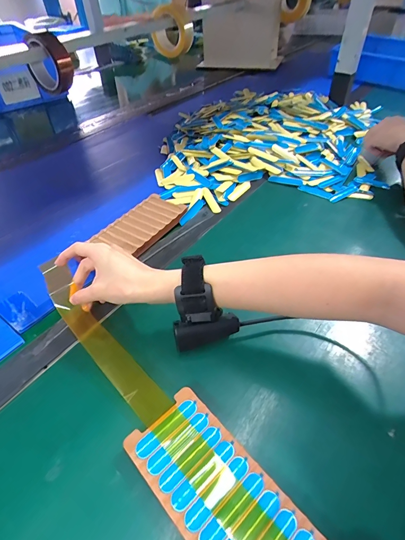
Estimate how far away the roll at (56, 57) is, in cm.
60.1
